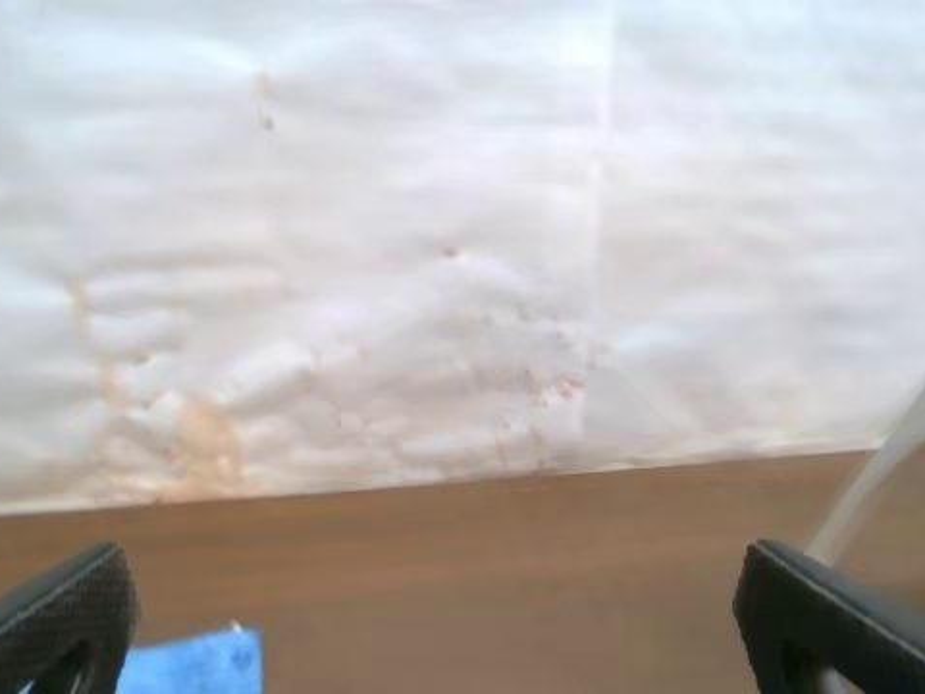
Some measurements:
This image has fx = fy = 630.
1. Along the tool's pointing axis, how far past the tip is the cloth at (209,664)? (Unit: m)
0.224
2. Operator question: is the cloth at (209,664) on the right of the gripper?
nope
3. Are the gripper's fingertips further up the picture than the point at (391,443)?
nope
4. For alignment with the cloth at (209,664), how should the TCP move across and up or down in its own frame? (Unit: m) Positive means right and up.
[-0.171, -0.338]
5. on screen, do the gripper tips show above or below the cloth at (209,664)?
above
